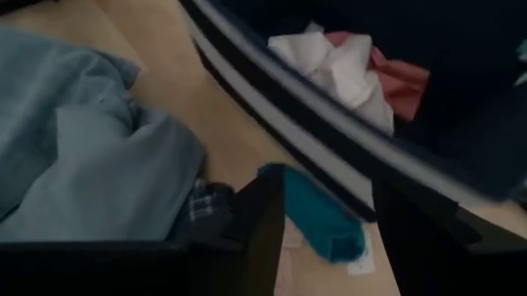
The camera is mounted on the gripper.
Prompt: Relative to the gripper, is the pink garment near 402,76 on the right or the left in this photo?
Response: right

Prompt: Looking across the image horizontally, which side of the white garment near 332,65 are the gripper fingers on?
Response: left

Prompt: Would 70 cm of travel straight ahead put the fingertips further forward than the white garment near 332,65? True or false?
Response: true

